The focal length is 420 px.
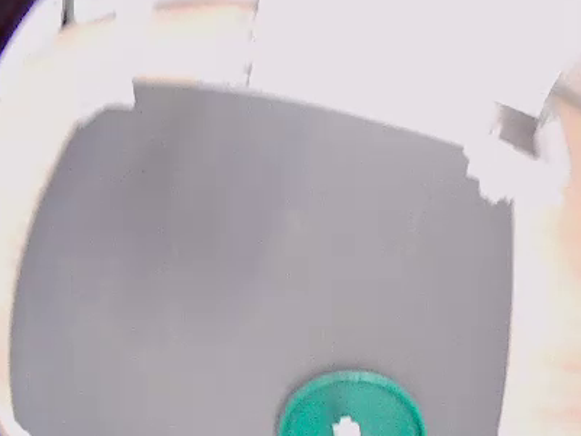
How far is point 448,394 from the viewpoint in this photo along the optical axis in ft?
0.725

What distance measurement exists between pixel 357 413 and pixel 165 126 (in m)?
0.251

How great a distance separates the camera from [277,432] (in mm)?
209

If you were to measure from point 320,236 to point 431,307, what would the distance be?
0.277 ft

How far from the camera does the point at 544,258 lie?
268 millimetres

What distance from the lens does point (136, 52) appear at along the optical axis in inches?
13.92

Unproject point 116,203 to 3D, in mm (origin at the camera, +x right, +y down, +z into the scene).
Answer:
(-134, -13, 272)

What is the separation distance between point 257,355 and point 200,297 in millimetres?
50

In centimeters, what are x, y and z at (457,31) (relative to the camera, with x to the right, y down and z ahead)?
(14.8, -18.4, 32.1)

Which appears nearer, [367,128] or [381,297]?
[381,297]

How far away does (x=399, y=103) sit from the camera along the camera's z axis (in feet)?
1.140

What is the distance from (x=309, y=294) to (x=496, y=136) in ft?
0.786

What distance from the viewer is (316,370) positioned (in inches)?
8.98

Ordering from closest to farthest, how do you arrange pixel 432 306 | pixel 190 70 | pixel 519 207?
pixel 432 306, pixel 519 207, pixel 190 70

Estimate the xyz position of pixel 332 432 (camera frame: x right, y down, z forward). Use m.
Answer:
(0.020, 0.123, 0.208)

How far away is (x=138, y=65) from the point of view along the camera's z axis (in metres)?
0.342

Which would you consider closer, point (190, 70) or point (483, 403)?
point (483, 403)

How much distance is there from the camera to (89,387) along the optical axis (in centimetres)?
20.8

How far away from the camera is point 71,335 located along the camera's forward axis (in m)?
0.224

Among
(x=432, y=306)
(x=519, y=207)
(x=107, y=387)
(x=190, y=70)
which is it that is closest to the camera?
(x=107, y=387)

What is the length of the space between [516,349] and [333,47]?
316 mm

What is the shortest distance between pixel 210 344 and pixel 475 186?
22.4cm

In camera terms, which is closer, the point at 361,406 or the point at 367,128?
the point at 361,406
